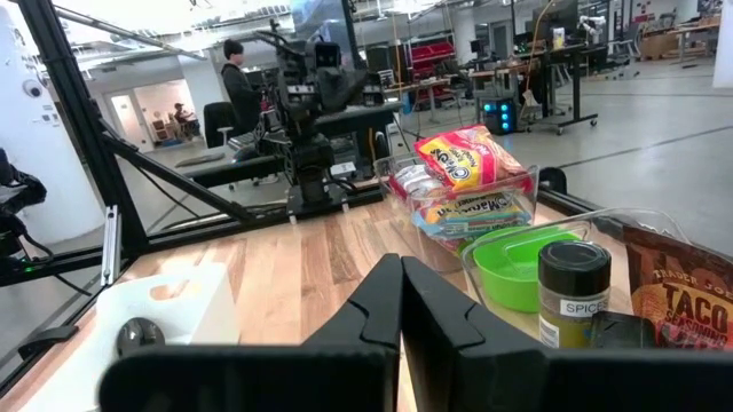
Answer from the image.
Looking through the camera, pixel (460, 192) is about 0.44m away.
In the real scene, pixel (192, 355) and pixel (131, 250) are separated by 0.81m, point to point.
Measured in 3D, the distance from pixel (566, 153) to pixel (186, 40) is 4.56m.
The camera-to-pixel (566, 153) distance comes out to 3.69m.
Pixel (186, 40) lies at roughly 4.53m from the camera.
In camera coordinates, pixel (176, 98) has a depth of 4.64m.
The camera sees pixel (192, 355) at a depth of 0.03m.
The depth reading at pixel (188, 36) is 4.53m.
